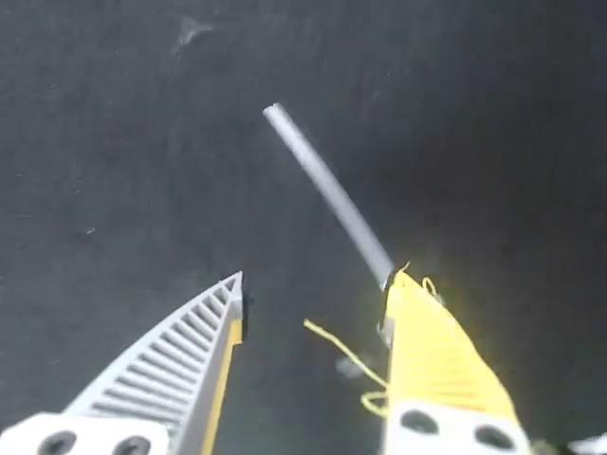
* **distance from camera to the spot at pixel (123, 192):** 18.6 cm
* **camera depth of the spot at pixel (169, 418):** 8.0 cm
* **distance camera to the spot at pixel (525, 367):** 19.1 cm
